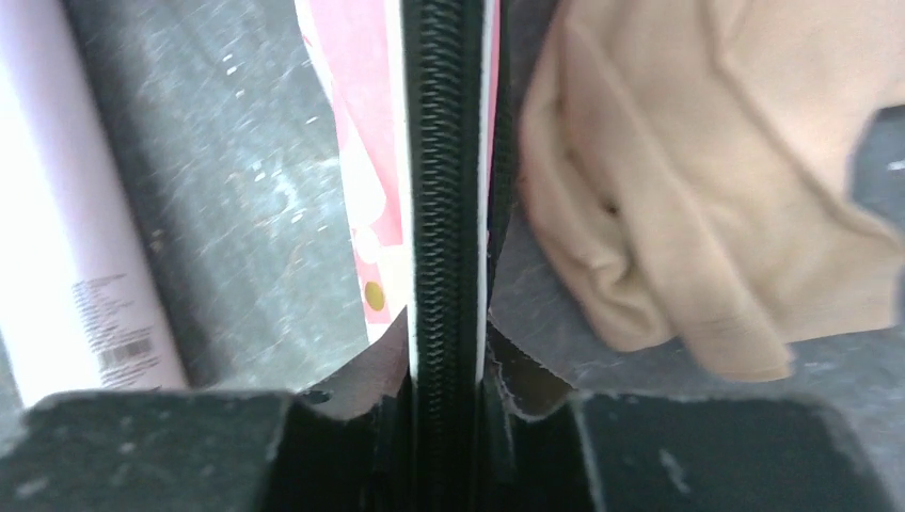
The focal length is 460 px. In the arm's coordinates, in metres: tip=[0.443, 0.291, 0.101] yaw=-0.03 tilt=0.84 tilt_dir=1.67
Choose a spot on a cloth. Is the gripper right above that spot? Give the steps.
Cloth: pixel (705, 100)
Spot straight below the gripper: (471, 281)
Error right in the picture ≈ 0.094 m
Error up in the picture ≈ 0.074 m
Picture right, in the arm's axes = (cos(yaw), sin(yaw)) = (cos(-0.03), sin(-0.03)) = (1.000, -0.030)
Picture up, in the arm's axes = (-sin(yaw), cos(yaw)) = (0.030, 1.000)
Move = error right × picture right + error up × picture up = 0.094 × (1.000, -0.030) + 0.074 × (0.030, 1.000) = (0.096, 0.071) m
New position = tip + move = (0.443, 0.291) + (0.096, 0.071) = (0.539, 0.362) m
Length of the move = √(0.096² + 0.071²) = 0.119 m
Lined up (within 0.02 m)? 0.119 ≥ 0.02, so no
